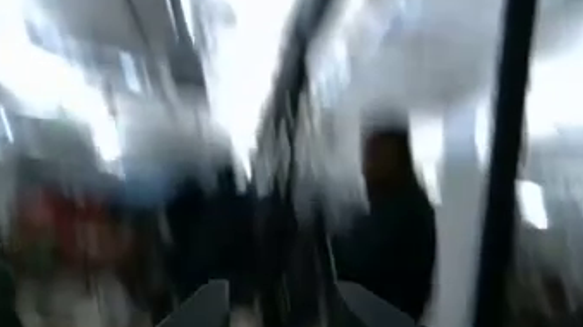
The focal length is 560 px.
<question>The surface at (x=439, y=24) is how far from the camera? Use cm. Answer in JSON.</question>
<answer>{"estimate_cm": 238}</answer>
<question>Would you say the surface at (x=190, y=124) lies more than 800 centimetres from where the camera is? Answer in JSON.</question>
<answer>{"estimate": false}</answer>
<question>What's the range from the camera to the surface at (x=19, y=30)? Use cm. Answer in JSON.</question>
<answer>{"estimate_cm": 255}</answer>
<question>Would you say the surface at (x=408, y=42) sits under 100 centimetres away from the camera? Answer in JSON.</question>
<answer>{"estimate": false}</answer>
